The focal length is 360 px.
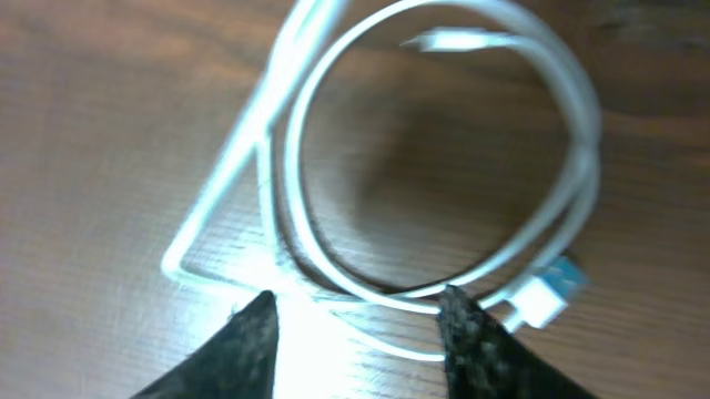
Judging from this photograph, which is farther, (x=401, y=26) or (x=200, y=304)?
(x=200, y=304)

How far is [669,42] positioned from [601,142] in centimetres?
3.9

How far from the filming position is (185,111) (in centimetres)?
14.0

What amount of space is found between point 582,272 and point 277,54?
142 mm

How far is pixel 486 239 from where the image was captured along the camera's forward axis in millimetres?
137

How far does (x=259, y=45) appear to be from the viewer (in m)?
0.13

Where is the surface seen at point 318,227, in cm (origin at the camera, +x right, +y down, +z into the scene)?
(-1.3, 1.2, 14.2)

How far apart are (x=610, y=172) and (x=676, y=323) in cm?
6.4

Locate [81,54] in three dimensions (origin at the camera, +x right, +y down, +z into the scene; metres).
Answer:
(-0.106, -0.056, 0.140)

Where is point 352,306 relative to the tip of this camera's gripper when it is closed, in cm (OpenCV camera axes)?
(0.0, 0.9, 5.1)

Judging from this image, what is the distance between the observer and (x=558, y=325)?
0.14m

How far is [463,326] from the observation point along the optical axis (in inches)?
2.96

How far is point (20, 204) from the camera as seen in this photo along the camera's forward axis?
0.497 ft

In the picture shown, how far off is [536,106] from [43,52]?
0.624ft

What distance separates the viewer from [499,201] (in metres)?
0.14

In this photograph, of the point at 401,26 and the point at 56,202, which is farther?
the point at 56,202

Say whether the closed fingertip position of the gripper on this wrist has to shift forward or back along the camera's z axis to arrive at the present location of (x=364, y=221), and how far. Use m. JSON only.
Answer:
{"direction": "forward", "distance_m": 0.045}

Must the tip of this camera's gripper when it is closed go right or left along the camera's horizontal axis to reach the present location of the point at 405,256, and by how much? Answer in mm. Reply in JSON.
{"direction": "right", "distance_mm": 21}

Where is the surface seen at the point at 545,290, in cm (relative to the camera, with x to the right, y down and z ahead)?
(7.5, 3.6, 13.8)

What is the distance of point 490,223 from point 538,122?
40mm

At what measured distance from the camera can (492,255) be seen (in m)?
0.14

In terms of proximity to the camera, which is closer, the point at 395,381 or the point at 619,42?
the point at 619,42

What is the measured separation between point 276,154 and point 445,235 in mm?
72

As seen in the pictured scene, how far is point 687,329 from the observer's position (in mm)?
136

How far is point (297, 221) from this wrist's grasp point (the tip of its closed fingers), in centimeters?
5.8
